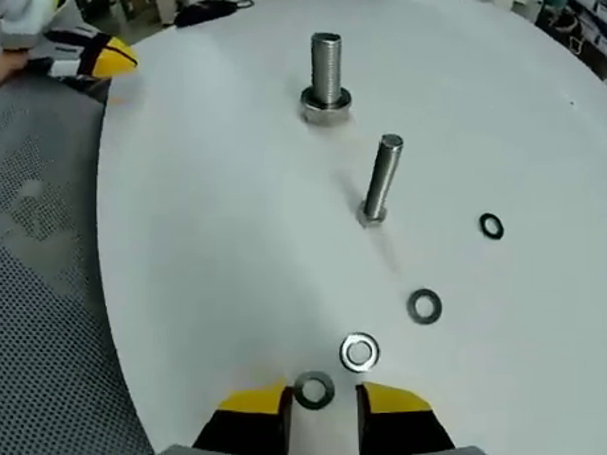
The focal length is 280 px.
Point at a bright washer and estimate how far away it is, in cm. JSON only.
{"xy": [359, 351], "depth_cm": 13.0}
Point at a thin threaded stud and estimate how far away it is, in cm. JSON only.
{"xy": [380, 178], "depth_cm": 11.9}
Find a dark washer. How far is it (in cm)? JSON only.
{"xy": [313, 391], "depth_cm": 12.4}
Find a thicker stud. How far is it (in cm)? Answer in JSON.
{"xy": [326, 77], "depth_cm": 14.9}
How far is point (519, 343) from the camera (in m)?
0.126
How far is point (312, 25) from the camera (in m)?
0.264
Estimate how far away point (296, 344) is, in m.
0.132
